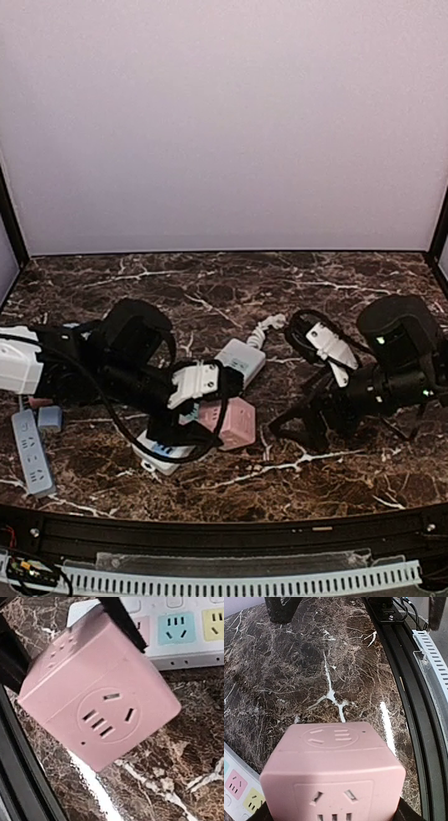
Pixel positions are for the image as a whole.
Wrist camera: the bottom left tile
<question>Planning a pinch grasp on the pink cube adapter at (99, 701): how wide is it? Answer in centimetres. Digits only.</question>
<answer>5.8</answer>
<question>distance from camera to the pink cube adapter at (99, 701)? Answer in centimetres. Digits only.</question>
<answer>14.5</answer>
